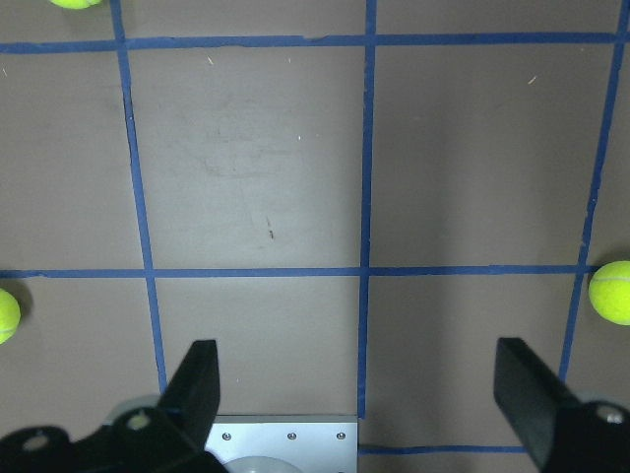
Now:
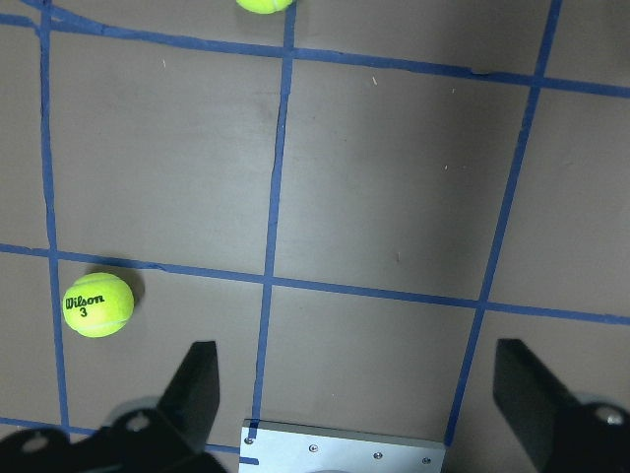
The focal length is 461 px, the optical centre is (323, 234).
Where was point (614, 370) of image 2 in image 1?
[511, 320]
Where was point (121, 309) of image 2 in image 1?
[3, 319]
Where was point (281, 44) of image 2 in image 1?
[112, 37]
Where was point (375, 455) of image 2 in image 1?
[289, 436]
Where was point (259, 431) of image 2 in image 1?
hidden
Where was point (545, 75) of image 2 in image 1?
[377, 32]
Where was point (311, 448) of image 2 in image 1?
[225, 436]
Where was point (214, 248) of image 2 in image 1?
[90, 248]
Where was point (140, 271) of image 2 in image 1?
[23, 280]
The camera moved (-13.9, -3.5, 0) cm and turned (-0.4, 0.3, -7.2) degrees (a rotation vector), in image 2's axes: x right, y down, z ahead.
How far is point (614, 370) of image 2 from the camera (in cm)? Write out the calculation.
Match in image 1: (511, 320)
Lens distortion: small
Without the rotation = (511, 320) rotated by (0.4, -0.3, 7.2) degrees = (496, 339)
Shift in x = 496 - 614 = -118 px
Pixels from centre = 496 - 323 = 173 px
Depth = (focal length · move right - pixels from centre · move ahead) / shift = (461 · (-13.9) - 173 · 0) / (-118) = (-6407.9 - 0) / (-118) = -6407.9 / (-118) = 54.3 cm
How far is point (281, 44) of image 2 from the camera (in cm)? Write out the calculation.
Match in image 1: (112, 37)
Lens distortion: small
Without the rotation = (112, 37) rotated by (0.4, -0.3, 7.2) degrees = (135, 8)
Shift in x = 135 - 281 = -146 px
Pixels from centre = 135 - 323 = -188 px
Depth = (focal length · move right - pixels from centre · move ahead) / shift = (461 · (-13.9) - (-188) · 0) / (-146) = (-6407.9 - 0) / (-146) = -6407.9 / (-146) = 43.9 cm
